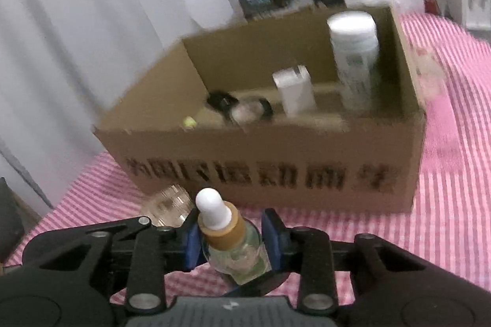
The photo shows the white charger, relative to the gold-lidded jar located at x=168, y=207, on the right.
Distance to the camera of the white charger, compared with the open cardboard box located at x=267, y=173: farther.
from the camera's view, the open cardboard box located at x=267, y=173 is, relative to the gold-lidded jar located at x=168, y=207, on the right.
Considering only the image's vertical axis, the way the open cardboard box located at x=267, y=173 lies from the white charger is down.
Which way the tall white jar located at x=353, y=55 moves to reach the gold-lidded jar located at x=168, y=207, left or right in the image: left.
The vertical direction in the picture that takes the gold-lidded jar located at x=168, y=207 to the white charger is up.
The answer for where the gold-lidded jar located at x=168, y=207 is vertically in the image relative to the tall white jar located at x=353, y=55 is down.
